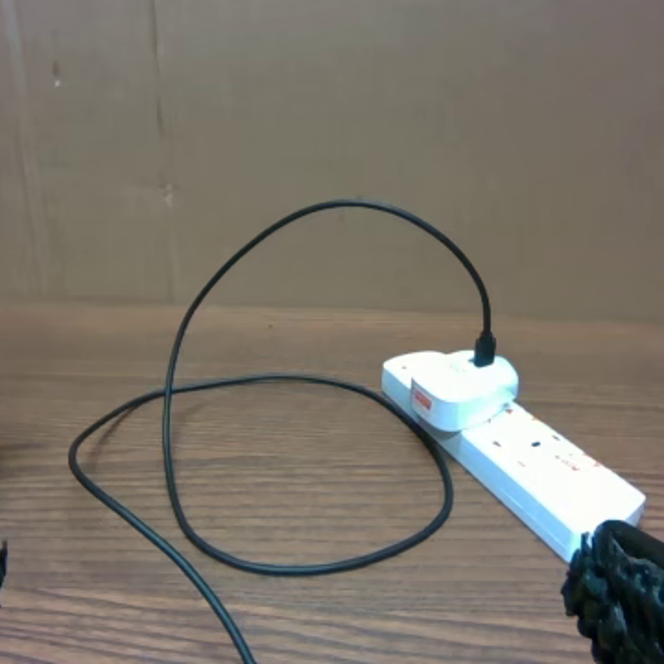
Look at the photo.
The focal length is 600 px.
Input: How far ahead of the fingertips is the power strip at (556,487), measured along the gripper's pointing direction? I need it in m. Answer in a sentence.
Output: Only counting the approach direction, the power strip at (556,487) is forward of the fingertip plane by 0.202 m.
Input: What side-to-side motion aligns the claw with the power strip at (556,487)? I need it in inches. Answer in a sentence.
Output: To be in line with the power strip at (556,487), the fingertips should slide 5.7 in right.
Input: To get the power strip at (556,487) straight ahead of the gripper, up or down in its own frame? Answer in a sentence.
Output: For pointing at the power strip at (556,487), the required vertical shift in the gripper frame is down.
